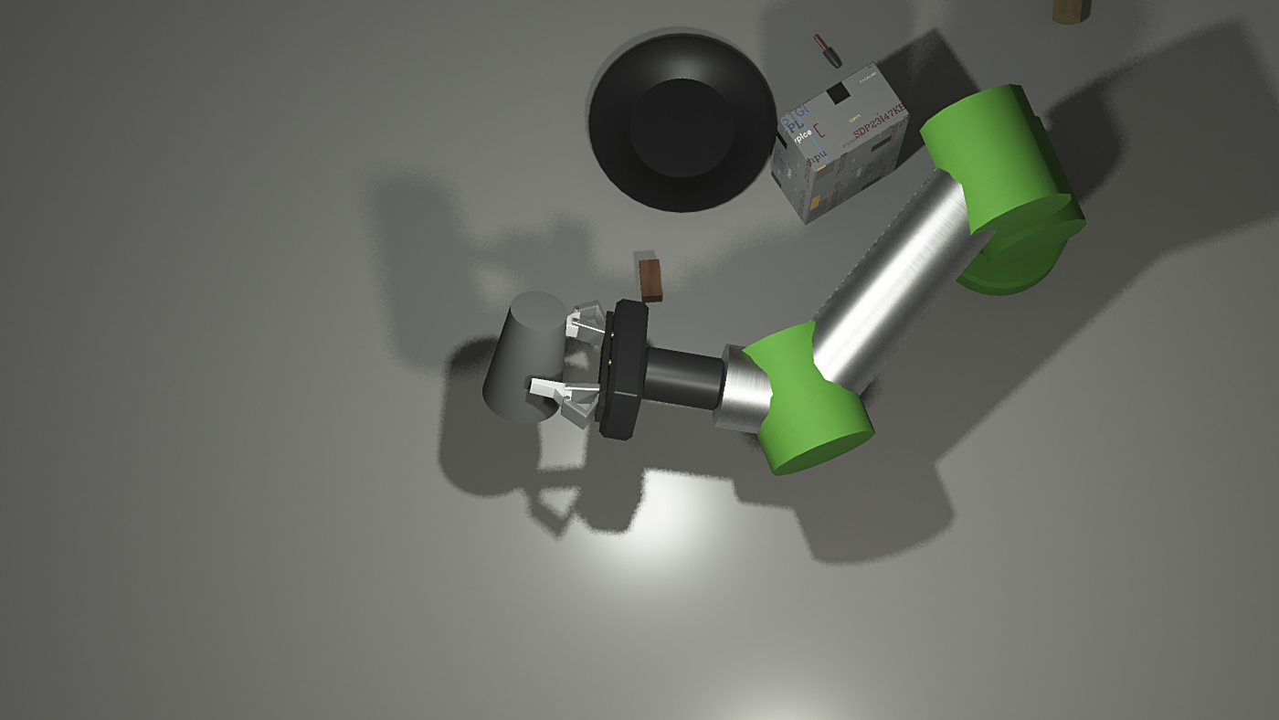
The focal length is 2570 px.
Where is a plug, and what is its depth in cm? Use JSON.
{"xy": [829, 53], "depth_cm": 243.3}
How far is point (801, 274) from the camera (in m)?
2.392
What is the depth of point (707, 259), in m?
2.396
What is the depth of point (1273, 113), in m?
2.424
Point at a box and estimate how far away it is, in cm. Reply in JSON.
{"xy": [839, 142], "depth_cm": 224.9}
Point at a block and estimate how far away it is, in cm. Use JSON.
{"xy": [650, 280], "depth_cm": 236.7}
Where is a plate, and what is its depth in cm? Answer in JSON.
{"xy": [681, 124], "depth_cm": 242.3}
